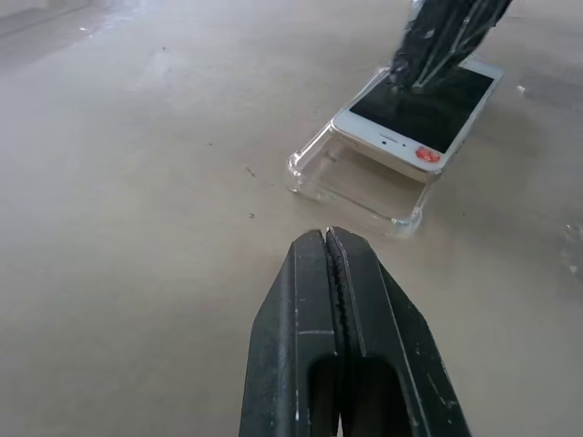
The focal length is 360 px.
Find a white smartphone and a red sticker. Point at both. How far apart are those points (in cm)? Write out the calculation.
White smartphone: pixel (412, 134), depth ~ 17.0 cm
Red sticker: pixel (424, 154), depth ~ 16.2 cm
Difference in the image plane ~ 1.1 cm
Depth difference = 17.0 - 16.2 = 0.8 cm
Distance = sqrt(difference in the image plane**2 + depth difference**2) = sqrt(1.1**2 + 0.8**2) = 1.4 cm
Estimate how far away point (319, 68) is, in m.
0.228
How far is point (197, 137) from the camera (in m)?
0.174
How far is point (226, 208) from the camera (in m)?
0.148
